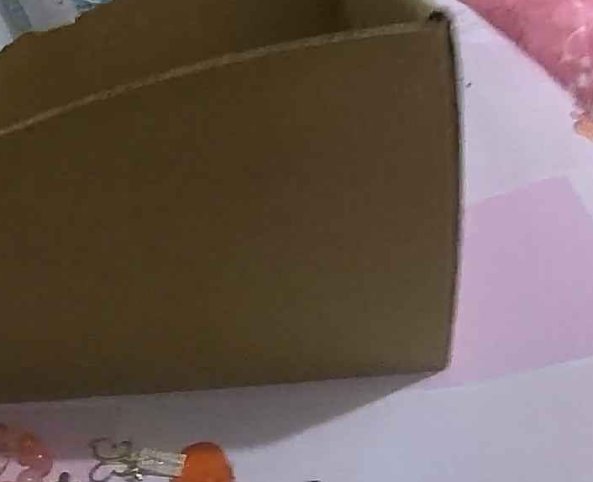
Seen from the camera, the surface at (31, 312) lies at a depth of 15 cm.
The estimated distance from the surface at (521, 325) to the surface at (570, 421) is 4 cm.
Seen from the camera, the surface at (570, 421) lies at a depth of 13 cm.
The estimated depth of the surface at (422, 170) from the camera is 12 cm.
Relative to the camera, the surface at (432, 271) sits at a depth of 14 cm.
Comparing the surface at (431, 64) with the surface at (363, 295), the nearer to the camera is the surface at (431, 64).
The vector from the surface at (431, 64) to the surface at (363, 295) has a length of 7 cm.
